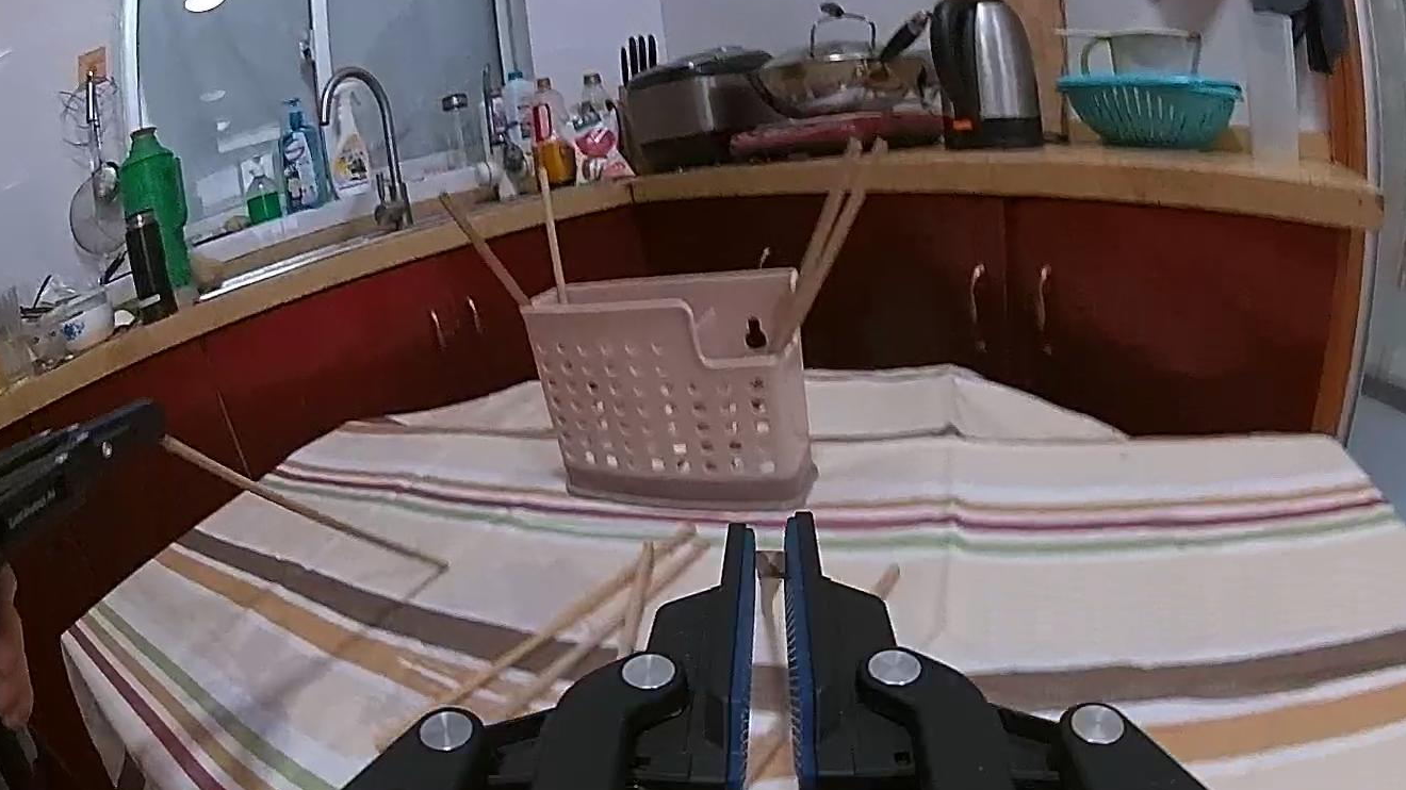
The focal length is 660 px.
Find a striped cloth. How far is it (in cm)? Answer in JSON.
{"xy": [1238, 593], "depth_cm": 26.9}
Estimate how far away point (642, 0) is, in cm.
166.8
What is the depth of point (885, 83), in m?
1.00
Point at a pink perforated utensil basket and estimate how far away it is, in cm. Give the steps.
Location: (664, 410)
Edges: (660, 278), (677, 505)
Size in pixels = √((677 - 660)² + (505 - 278)²) = 228 px
True size ≈ 15.7 cm
Depth = focal length · true size / size in pixels = 660 · 15.7 / 228 = 45.4 cm
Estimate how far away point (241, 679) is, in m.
0.28
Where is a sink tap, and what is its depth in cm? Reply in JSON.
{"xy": [391, 213], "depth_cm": 119.2}
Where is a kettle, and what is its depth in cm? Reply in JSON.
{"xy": [983, 60], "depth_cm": 76.6}
